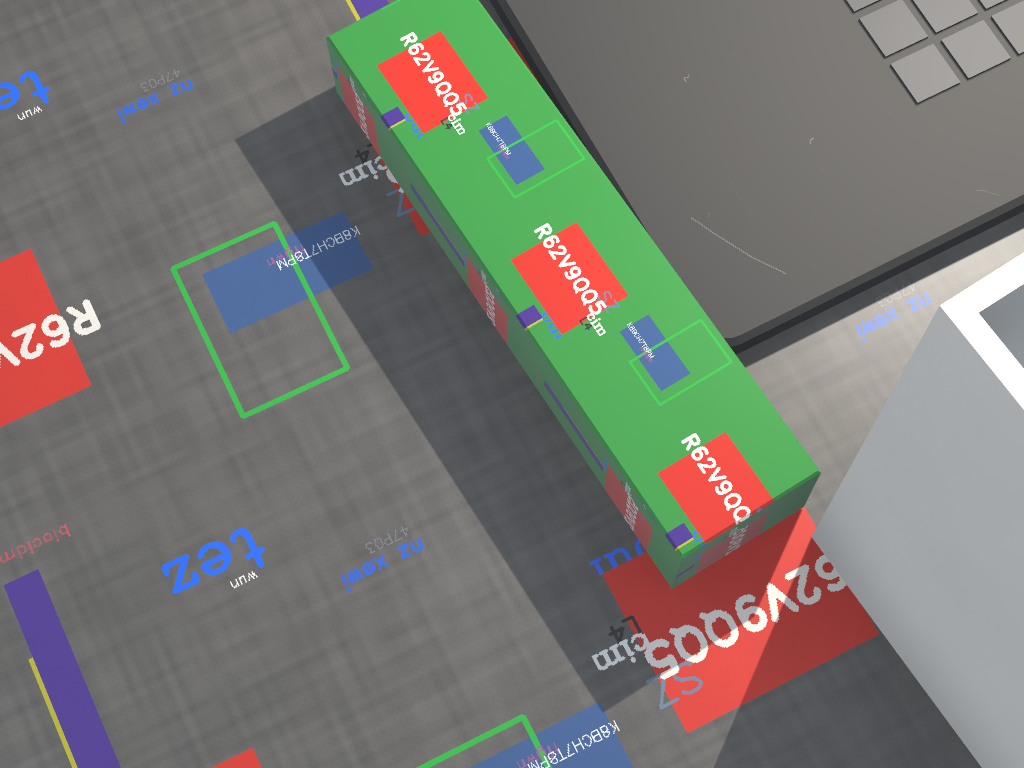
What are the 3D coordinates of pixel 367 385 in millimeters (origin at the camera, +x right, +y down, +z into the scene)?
(-44, 0, 527)

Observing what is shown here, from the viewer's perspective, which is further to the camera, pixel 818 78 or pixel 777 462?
pixel 818 78

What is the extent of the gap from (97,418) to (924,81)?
10.96 inches

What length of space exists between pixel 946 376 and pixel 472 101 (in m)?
0.21

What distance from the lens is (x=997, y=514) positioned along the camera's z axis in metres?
0.38

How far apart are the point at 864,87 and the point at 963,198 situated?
0.05m

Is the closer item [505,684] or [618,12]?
[505,684]

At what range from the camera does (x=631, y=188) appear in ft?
1.76

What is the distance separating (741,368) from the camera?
0.49 m

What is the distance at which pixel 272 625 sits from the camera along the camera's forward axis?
19.72 inches

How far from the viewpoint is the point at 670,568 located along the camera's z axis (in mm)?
491

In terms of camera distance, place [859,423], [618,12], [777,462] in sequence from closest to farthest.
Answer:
[777,462]
[859,423]
[618,12]

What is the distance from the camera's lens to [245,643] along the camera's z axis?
0.50 m

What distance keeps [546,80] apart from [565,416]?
0.12 m

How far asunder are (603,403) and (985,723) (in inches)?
5.29

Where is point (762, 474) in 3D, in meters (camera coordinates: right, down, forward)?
(0.069, 0.025, 0.480)

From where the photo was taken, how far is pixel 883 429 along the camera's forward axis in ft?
1.36

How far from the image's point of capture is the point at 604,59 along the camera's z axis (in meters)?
0.55

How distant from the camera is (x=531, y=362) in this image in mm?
513

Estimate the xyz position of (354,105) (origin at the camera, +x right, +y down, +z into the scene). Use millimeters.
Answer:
(-50, -88, 548)

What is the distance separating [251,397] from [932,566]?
0.21 metres

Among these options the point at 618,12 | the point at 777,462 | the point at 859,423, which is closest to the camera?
the point at 777,462

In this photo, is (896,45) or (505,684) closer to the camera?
(505,684)
